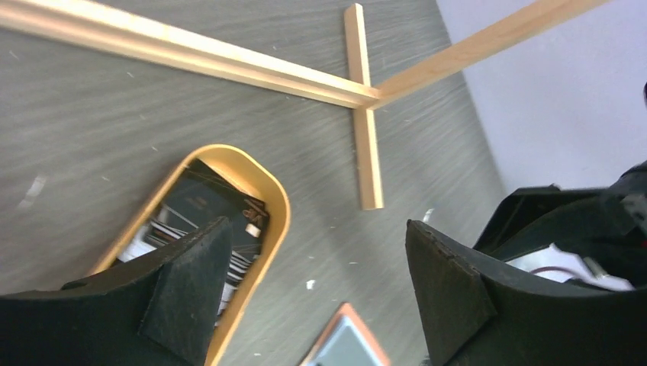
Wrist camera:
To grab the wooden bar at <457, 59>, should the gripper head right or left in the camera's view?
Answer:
Right.
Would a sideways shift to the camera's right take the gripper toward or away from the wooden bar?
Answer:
Toward.
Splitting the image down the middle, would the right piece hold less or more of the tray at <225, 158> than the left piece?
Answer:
Less.
